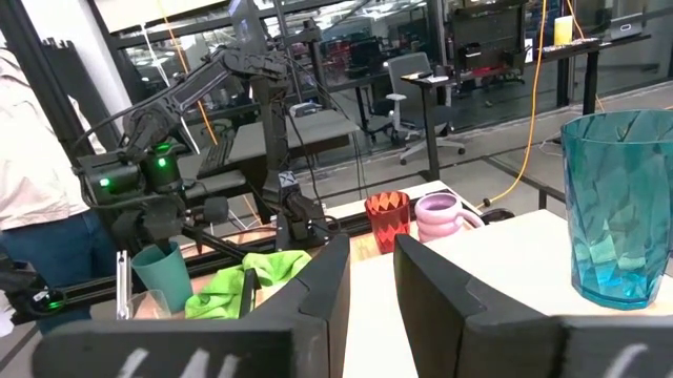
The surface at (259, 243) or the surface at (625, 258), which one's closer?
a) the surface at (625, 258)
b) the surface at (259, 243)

a)

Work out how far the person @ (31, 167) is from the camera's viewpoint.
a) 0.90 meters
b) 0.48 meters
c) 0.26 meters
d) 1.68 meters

a)

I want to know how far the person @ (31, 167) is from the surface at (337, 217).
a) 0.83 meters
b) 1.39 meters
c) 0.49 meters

a)

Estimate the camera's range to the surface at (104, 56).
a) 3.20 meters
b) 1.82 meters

a)

